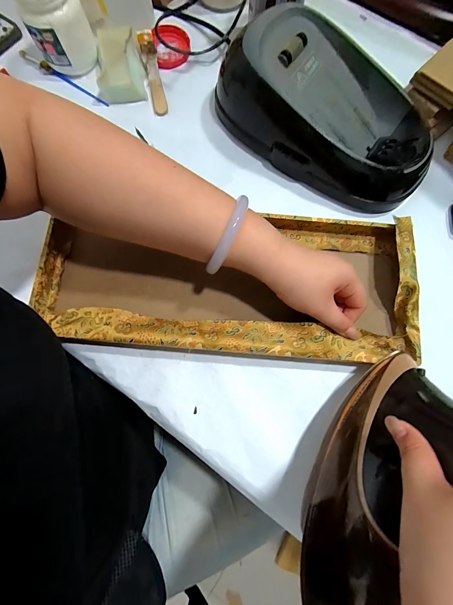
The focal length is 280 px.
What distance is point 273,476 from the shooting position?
11.67 inches

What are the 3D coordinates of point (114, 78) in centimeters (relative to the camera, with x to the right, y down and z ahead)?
(-16.2, -32.6, 40.5)

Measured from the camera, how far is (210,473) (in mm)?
430

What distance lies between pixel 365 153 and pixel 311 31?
6.08 inches

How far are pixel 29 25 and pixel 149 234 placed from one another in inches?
13.62

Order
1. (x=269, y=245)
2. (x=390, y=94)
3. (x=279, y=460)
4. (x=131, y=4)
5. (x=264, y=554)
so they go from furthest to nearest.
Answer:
(x=264, y=554)
(x=131, y=4)
(x=390, y=94)
(x=279, y=460)
(x=269, y=245)

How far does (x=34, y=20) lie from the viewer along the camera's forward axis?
0.348 meters

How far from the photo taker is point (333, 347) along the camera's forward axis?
0.299m

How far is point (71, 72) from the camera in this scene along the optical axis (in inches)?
16.21

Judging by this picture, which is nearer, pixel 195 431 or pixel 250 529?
pixel 195 431

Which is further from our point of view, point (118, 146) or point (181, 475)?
point (181, 475)

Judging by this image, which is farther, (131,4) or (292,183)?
(131,4)

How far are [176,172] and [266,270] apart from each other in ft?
0.393

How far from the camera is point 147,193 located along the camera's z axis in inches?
9.07

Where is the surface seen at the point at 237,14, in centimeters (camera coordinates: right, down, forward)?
(1.7, -45.8, 43.9)

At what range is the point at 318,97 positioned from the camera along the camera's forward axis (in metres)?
0.342

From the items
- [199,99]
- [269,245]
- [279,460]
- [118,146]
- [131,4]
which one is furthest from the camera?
[131,4]

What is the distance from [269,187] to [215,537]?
20.49 inches

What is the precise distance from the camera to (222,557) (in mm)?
418

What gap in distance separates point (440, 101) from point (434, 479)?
0.466 m

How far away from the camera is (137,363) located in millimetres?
326

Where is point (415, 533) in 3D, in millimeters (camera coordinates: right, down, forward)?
(98, 119, 140)

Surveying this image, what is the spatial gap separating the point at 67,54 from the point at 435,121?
52.5 cm
